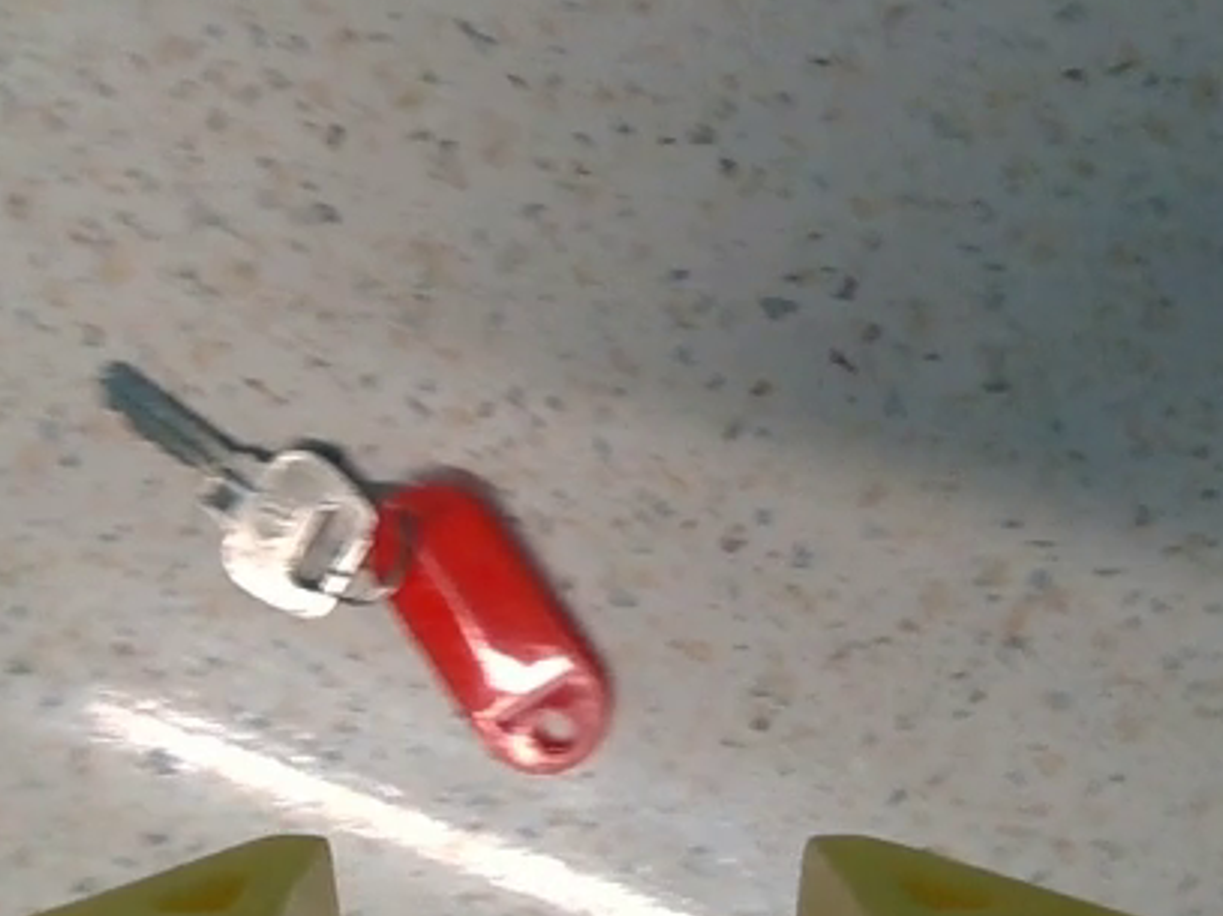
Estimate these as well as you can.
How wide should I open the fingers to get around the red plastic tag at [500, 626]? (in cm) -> Around 2.2 centimeters
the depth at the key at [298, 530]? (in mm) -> Around 187 millimeters
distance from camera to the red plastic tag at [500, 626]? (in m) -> Around 0.179 meters
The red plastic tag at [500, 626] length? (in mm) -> Around 50 millimeters
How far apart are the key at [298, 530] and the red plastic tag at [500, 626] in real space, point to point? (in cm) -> Around 3.6 centimeters
